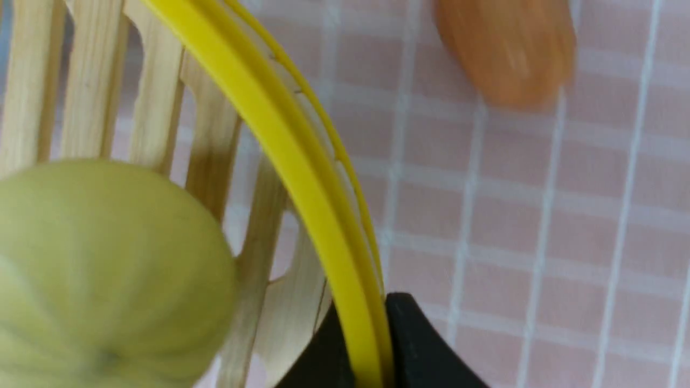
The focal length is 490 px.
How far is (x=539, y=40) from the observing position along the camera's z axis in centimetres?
23.3

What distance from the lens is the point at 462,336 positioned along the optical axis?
0.281m

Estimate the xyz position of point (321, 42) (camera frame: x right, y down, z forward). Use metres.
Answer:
(-0.018, -0.086, 0.262)

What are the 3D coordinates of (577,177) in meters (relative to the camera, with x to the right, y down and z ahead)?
(0.120, -0.014, 0.266)

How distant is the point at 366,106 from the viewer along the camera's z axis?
26.5 cm

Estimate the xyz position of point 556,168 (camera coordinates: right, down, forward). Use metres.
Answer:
(0.109, -0.018, 0.266)

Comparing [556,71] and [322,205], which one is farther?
[556,71]

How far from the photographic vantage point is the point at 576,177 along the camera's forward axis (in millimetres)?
266

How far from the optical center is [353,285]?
0.083m

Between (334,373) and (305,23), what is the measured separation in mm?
221

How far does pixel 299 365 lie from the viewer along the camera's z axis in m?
0.084

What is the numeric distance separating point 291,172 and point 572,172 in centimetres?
22.7

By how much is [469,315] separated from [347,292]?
0.692ft

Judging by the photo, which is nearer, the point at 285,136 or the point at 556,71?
the point at 285,136

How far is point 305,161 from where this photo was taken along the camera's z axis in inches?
3.09

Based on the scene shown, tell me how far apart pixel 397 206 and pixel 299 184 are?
0.195m

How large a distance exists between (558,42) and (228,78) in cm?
20.9

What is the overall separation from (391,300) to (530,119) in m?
0.190

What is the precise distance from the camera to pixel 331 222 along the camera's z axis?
0.266 ft

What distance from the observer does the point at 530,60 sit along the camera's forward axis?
23.5 centimetres
